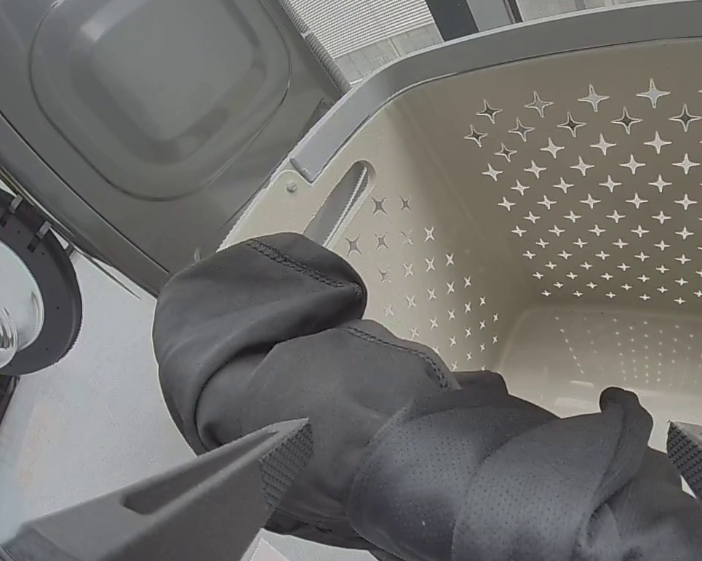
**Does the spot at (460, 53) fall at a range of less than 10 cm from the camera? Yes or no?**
no

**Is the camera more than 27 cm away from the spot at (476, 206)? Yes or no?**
yes

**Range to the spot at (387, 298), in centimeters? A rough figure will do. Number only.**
32

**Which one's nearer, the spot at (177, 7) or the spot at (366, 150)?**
spot at (366, 150)

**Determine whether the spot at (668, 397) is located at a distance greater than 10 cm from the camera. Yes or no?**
yes

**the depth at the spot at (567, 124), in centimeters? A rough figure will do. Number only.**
23

